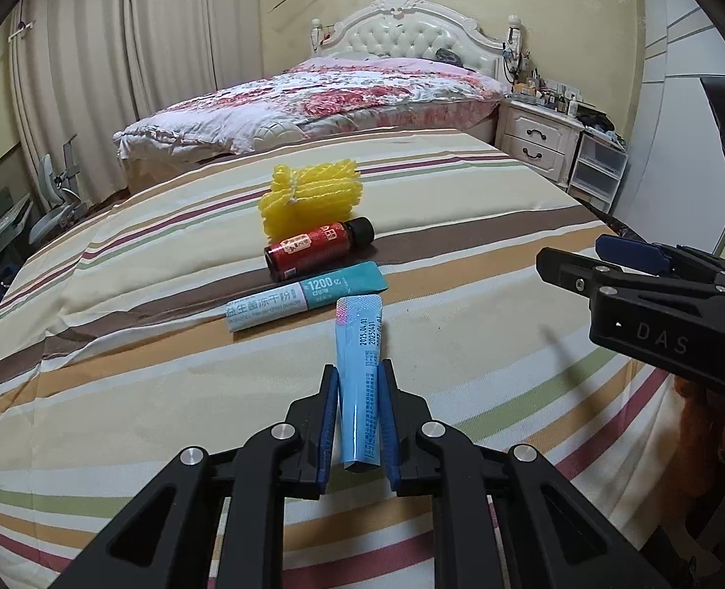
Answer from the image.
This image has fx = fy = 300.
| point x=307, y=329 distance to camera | 159 millimeters |
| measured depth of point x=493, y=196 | 259 millimeters |
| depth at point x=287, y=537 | 87 millimeters |
